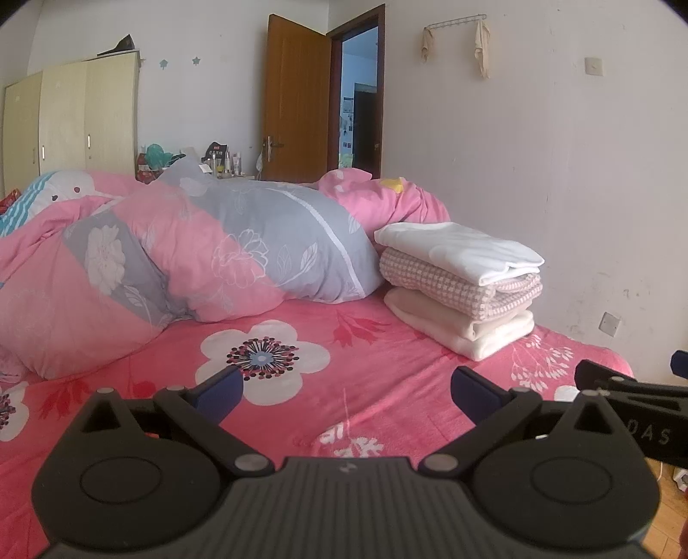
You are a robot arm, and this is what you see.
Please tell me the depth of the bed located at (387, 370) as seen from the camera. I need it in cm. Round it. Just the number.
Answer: 56
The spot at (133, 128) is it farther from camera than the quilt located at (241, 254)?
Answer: Yes
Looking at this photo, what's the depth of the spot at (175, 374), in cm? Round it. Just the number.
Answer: 51
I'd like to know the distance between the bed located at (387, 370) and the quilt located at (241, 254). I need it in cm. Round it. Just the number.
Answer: 35
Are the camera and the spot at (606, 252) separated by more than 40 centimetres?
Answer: Yes
